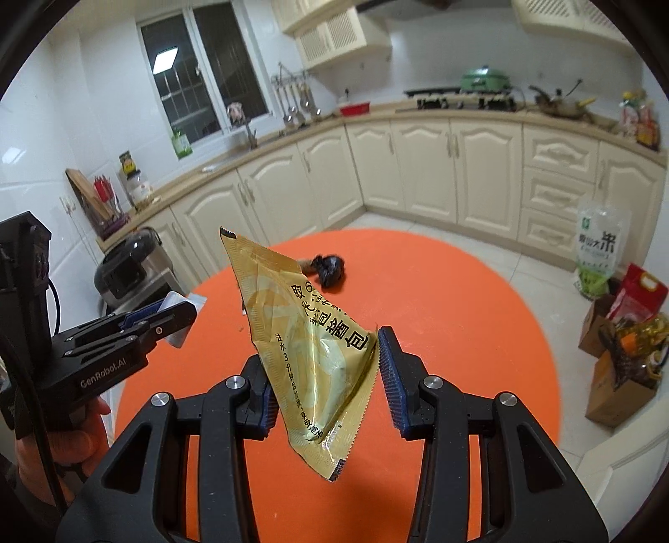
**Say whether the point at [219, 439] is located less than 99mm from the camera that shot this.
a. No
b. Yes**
b

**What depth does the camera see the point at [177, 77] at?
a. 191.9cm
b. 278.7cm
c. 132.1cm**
c

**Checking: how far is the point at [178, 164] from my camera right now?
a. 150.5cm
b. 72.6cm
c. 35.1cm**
a

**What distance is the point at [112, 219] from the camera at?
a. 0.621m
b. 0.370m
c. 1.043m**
c

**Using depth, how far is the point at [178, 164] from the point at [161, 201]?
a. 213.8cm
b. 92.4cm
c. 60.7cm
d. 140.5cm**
c

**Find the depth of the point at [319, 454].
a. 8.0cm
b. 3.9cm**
a

